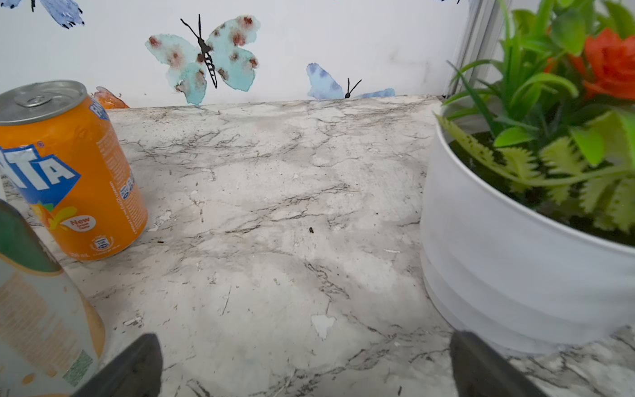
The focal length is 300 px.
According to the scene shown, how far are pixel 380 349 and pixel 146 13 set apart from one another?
0.433 meters

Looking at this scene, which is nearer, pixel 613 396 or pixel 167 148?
pixel 613 396

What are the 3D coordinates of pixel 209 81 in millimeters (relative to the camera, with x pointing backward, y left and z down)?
(-414, 155, -156)

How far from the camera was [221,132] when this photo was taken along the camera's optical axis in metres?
0.369

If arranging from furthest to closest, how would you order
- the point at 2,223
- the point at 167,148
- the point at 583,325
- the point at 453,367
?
the point at 167,148 → the point at 583,325 → the point at 2,223 → the point at 453,367

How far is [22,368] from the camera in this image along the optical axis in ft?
0.431

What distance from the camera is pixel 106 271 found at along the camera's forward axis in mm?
225

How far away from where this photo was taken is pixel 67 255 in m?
0.221

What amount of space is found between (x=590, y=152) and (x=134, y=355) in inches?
6.20

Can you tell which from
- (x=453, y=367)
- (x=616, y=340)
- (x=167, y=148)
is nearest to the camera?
(x=453, y=367)

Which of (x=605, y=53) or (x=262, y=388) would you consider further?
(x=262, y=388)

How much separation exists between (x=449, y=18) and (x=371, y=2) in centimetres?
11.6

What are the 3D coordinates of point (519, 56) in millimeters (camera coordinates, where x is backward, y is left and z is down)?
(-122, -79, -53)

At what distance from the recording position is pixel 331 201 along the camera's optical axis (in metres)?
0.289

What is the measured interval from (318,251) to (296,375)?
0.289 ft

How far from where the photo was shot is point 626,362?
20.2 cm

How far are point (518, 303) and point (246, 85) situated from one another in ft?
1.282

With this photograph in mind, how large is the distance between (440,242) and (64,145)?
22.4 centimetres

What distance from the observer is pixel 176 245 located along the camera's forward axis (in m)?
0.245

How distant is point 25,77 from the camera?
38.1 centimetres

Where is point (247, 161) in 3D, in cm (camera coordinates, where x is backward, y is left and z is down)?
(-33.1, 7.9, -3.9)

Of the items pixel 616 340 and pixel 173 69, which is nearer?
pixel 616 340

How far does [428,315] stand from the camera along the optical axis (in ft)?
0.707
